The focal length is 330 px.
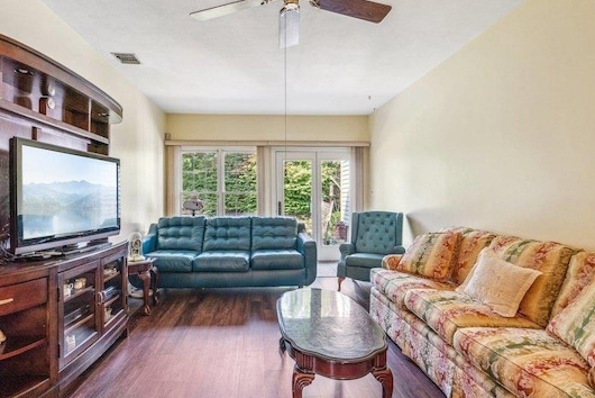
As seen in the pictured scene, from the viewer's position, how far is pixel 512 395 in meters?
1.56

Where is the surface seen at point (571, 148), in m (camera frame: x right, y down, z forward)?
(1.79, -0.33, 2.28)

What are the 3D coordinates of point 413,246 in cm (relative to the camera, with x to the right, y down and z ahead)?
(111, 46, 326)

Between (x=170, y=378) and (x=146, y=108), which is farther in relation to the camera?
(x=146, y=108)

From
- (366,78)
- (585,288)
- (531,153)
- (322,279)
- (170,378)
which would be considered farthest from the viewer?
(322,279)

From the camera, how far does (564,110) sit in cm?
233

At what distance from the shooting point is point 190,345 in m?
2.69

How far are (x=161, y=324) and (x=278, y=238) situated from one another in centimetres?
183

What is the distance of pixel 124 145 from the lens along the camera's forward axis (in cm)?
388

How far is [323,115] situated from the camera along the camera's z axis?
5.95 meters

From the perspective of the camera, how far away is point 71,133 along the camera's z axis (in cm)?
258

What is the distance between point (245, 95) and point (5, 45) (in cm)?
319

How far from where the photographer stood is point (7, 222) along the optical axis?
78.9 inches

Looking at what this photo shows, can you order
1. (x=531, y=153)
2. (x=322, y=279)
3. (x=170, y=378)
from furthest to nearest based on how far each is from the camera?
(x=322, y=279) > (x=531, y=153) > (x=170, y=378)

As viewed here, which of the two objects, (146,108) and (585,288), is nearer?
(585,288)

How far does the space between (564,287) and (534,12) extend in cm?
194

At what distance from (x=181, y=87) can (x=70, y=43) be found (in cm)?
160

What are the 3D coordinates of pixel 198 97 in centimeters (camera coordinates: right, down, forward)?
(-146, -148, 478)

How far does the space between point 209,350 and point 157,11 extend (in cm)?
270

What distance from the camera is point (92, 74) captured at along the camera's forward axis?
10.5ft

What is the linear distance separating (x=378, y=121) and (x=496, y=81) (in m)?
2.75

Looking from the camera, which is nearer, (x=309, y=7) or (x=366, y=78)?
(x=309, y=7)

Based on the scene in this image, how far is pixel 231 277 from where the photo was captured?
387 cm
